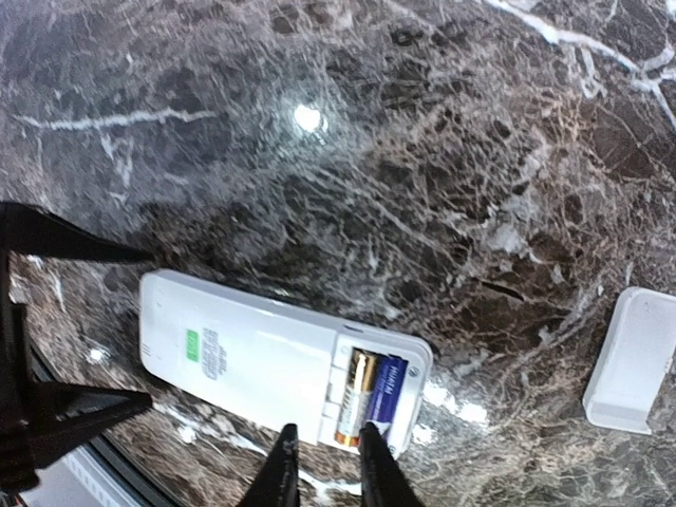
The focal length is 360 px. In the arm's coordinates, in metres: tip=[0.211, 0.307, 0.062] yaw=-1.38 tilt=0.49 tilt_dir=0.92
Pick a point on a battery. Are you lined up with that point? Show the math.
Battery: at (362, 374)
Spot straight below the gripper: (363, 385)
Offset right in the picture ≈ -0.001 m
Offset up in the picture ≈ 0.004 m
Picture right, in the arm's axes = (cos(yaw), sin(yaw)) = (cos(-1.38), sin(-1.38)) = (0.190, -0.982)
Picture up, in the arm's axes = (-sin(yaw), cos(yaw)) = (0.982, 0.190)
Move = offset right × picture right + offset up × picture up = -0.001 × (0.190, -0.982) + 0.004 × (0.982, 0.190) = (0.004, 0.002) m
Goal = tip + move = (0.211, 0.307) + (0.004, 0.002) = (0.215, 0.309) m
Length of the move = √(0.004² + 0.002²) = 0.004 m
Lined up (within 0.02 m)? 0.004 < 0.02, so yes
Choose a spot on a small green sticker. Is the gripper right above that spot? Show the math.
Small green sticker: at (193, 338)
Spot straight below the gripper: (363, 385)
Offset right in the picture ≈ -0.077 m
Offset up in the picture ≈ 0.010 m
Picture right, in the arm's axes = (cos(yaw), sin(yaw)) = (cos(-1.38), sin(-1.38)) = (0.190, -0.982)
Picture up, in the arm's axes = (-sin(yaw), cos(yaw)) = (0.982, 0.190)
Move = offset right × picture right + offset up × picture up = -0.077 × (0.190, -0.982) + 0.010 × (0.982, 0.190) = (-0.005, 0.078) m
Goal = tip + move = (0.211, 0.307) + (-0.005, 0.078) = (0.206, 0.385) m
Length of the move = √((-0.005)² + 0.078²) = 0.078 m
Lined up (within 0.02 m)? 0.078 ≥ 0.02, so no
